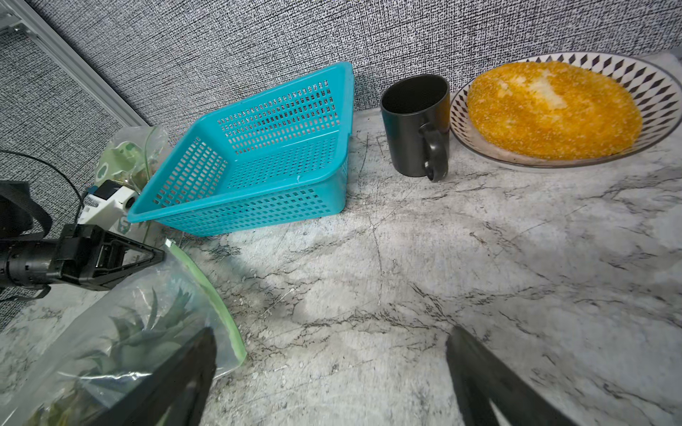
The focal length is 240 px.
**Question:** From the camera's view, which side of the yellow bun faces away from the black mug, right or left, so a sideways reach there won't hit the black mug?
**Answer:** right

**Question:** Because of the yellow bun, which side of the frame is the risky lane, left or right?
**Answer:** right

